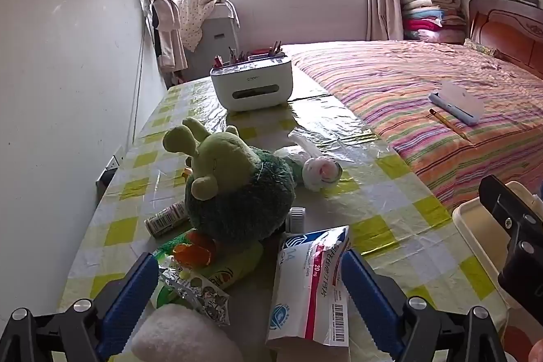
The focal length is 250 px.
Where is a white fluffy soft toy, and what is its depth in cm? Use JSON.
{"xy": [178, 341], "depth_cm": 16.8}
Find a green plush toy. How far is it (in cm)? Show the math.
Location: (239, 196)
Endpoints: (163, 145), (283, 221)
Size in pixels = √((283 − 163)² + (221 − 145)²) = 142 px
True size ≈ 12.3 cm
Distance from the camera = focal length × true size / size in pixels = 250 × 12.3 / 142 = 21.7 cm
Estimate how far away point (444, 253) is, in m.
0.223
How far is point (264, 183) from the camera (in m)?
0.214
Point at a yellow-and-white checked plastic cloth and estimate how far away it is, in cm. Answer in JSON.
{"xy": [401, 228], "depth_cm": 26.8}
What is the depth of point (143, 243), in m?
0.334
